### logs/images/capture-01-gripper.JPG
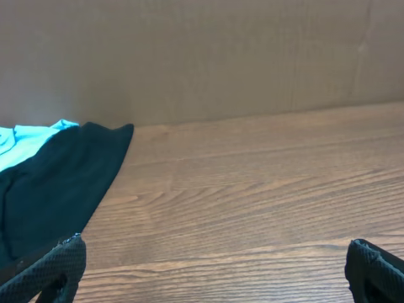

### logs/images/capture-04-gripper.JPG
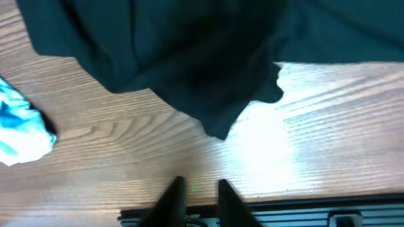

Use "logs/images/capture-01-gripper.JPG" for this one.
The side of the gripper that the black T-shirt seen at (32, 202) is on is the left.
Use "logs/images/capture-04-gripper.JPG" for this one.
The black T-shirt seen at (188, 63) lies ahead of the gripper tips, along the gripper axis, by 16.1 cm.
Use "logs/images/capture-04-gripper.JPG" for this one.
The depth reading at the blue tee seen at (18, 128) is 27.4 cm.
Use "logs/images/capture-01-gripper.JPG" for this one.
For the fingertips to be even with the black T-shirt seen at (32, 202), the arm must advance 22.9 cm.
